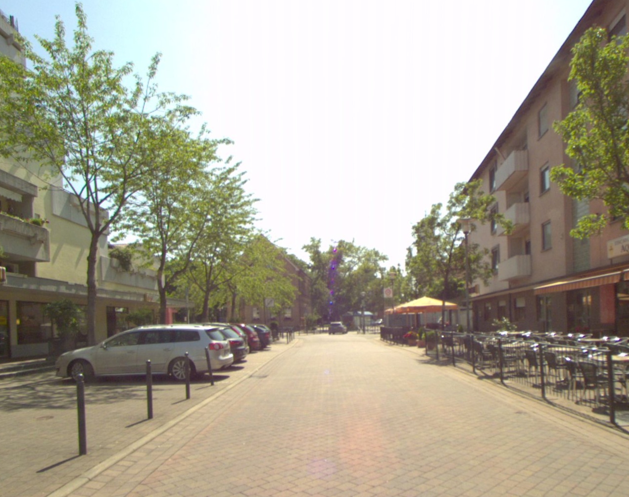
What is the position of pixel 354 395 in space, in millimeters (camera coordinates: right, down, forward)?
(893, 3210, 9442)

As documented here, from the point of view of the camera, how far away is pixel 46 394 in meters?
10.7

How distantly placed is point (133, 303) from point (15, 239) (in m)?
11.9

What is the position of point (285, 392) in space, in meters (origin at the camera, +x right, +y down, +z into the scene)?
(-0.64, 3.38, 10.14)

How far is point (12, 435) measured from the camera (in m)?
6.47

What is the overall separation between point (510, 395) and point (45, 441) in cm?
845

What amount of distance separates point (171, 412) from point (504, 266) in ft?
77.2

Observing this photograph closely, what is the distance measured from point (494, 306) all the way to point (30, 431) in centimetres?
2976

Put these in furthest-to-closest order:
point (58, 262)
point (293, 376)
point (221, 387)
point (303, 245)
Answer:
point (303, 245) > point (58, 262) > point (293, 376) > point (221, 387)

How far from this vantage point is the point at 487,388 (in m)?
10.0

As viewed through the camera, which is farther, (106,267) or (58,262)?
(106,267)

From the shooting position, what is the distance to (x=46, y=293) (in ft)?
58.1

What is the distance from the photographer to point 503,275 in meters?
26.8

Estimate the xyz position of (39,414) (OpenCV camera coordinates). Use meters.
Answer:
(-5.02, 3.06, 8.07)

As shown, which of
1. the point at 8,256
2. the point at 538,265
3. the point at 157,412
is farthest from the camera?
the point at 538,265

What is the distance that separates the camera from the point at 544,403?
7.71 m

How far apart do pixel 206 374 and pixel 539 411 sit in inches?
314

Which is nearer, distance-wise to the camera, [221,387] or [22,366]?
[221,387]

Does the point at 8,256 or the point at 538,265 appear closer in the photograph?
the point at 8,256

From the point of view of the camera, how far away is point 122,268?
28116 millimetres

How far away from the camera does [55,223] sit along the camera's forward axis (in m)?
22.5

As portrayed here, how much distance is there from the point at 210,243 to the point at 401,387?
54.1 ft

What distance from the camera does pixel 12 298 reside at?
18.8 m
